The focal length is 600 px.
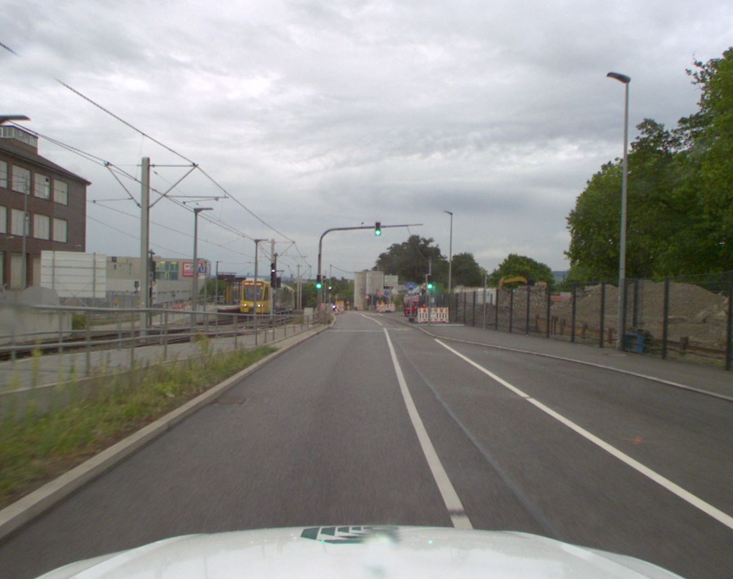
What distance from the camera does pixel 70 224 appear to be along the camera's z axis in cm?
7048

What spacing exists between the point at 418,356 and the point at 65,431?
11348 mm

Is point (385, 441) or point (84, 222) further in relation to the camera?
point (84, 222)

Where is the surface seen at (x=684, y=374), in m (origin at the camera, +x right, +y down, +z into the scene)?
(6.15, 1.65, 11.91)

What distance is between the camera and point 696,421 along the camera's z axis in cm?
753

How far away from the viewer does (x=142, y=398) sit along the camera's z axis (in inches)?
314

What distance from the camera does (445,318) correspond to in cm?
4242

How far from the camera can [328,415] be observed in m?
7.95

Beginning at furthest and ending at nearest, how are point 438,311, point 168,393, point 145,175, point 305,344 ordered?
1. point 438,311
2. point 145,175
3. point 305,344
4. point 168,393

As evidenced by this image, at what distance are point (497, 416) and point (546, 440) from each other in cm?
129

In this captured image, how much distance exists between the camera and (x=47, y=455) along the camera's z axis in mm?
5262

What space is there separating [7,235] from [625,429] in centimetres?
6409

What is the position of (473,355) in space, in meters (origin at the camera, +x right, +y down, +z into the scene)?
(2.85, 1.78, 16.36)

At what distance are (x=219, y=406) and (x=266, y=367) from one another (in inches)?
207

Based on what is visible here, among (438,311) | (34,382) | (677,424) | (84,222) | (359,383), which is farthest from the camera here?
(84,222)

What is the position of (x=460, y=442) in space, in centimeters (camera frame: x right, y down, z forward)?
(99, 163, 647)

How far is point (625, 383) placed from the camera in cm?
1086

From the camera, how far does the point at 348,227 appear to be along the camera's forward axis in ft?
136

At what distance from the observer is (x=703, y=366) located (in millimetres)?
13421

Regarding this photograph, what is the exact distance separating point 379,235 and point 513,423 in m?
34.7

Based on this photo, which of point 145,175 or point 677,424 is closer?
point 677,424

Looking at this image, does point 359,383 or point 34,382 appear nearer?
point 34,382

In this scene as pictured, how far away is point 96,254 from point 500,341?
29.9 m
